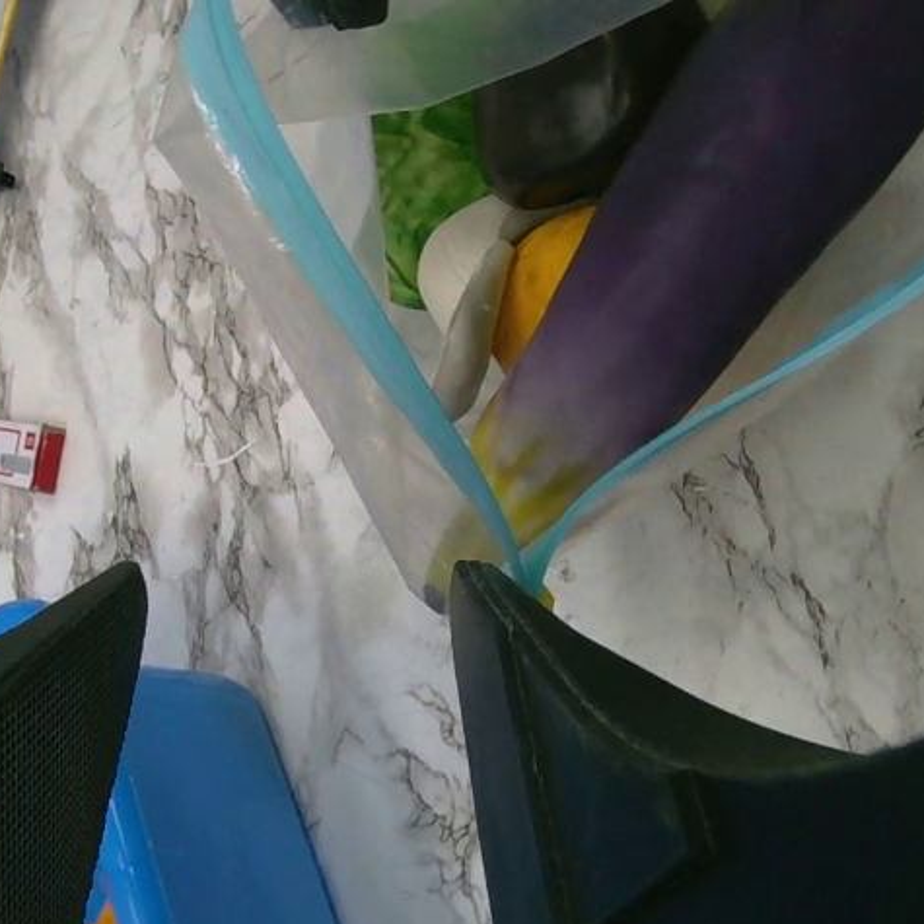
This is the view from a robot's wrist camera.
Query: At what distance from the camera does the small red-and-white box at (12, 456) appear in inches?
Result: 18.9 in
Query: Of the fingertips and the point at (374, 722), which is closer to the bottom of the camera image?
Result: the point at (374, 722)
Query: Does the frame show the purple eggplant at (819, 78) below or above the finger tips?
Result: above
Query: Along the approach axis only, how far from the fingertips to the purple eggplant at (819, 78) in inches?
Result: 3.0 in
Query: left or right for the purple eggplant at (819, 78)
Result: right
